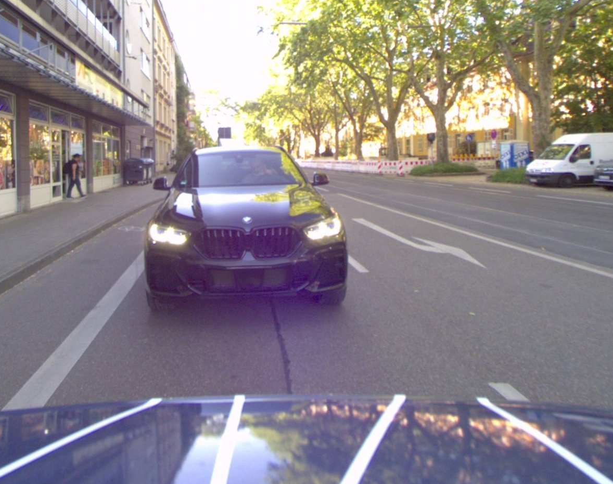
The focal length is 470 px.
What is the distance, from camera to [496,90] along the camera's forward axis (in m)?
48.4

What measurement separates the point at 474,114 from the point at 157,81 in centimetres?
3442

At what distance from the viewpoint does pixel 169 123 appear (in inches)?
1763

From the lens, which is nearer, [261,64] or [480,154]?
[480,154]

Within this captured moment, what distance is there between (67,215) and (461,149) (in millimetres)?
45561

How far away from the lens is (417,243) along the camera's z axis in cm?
917

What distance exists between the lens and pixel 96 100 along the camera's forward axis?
12158mm

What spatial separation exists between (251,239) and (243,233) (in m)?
0.12

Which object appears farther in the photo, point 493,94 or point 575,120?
point 493,94

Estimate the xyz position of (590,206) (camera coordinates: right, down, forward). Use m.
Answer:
(8.09, -1.18, 15.18)

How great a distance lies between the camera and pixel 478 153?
42490 mm

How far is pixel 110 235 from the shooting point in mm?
10251

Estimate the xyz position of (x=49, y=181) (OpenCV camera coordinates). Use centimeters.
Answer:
(-770, -171, 1303)

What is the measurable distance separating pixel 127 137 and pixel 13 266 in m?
18.5

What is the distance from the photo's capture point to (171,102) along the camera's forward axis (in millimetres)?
45825

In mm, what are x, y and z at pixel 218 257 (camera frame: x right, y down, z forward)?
(-839, 133, 4342)

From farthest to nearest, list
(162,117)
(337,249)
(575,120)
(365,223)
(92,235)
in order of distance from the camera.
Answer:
(162,117) > (575,120) > (365,223) > (92,235) > (337,249)

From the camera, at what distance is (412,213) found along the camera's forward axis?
13.2 meters

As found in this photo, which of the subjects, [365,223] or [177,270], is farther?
[365,223]

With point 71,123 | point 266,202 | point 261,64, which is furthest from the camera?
point 261,64

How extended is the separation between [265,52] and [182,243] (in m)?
76.9

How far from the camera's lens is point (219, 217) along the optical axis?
445 centimetres

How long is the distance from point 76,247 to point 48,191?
6085 mm
